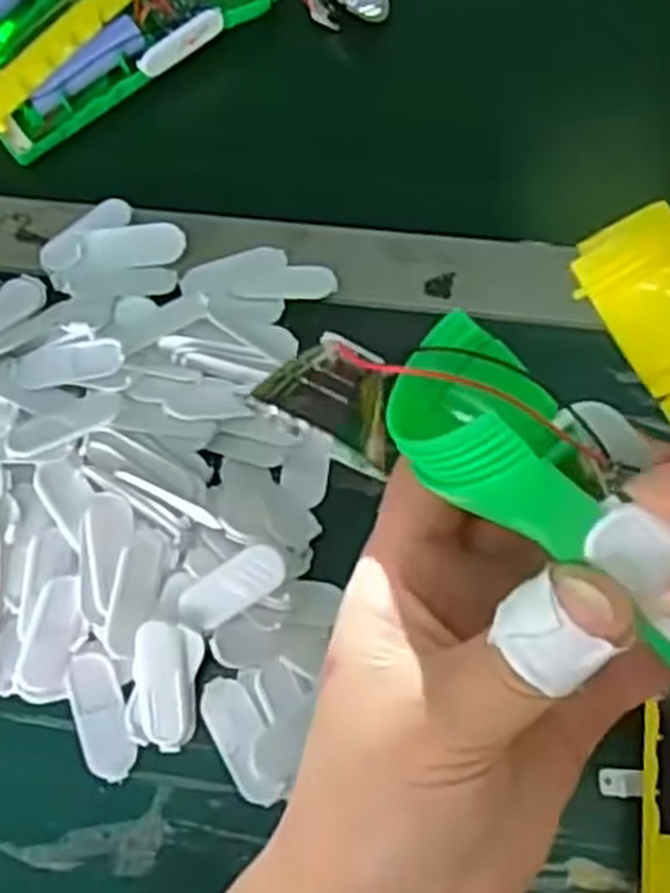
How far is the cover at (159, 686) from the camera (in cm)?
37.6
